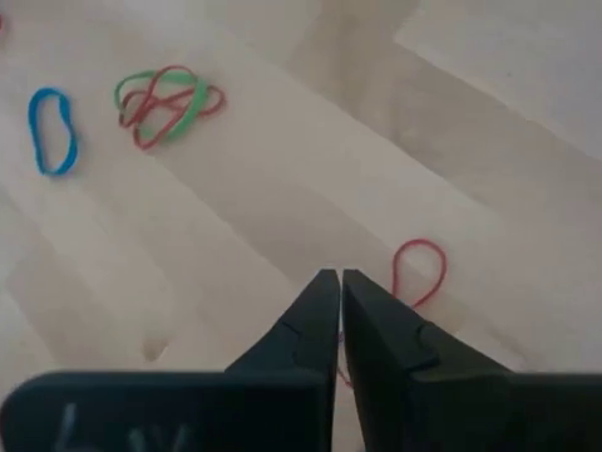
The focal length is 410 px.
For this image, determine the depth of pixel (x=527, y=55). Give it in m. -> about 0.204 meters
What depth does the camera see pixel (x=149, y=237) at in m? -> about 0.255 meters
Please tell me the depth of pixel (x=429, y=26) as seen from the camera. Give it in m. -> about 0.223 meters
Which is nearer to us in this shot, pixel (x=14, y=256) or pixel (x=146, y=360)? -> pixel (x=146, y=360)
